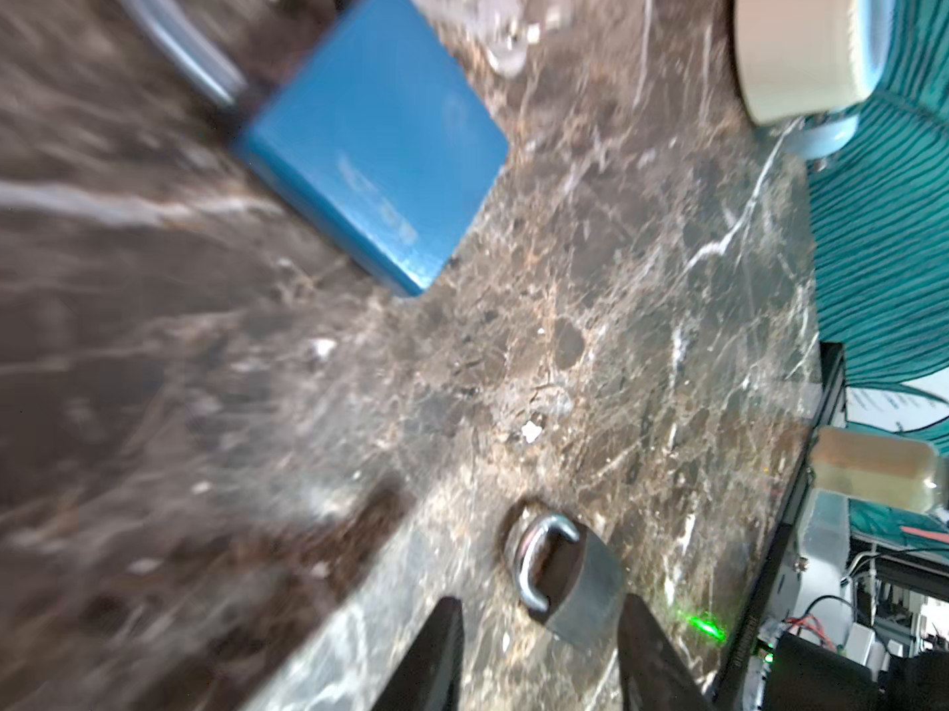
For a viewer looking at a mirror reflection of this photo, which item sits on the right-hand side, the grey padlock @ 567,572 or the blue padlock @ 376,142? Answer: The blue padlock.
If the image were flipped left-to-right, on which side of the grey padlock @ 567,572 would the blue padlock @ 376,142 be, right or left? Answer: Right.
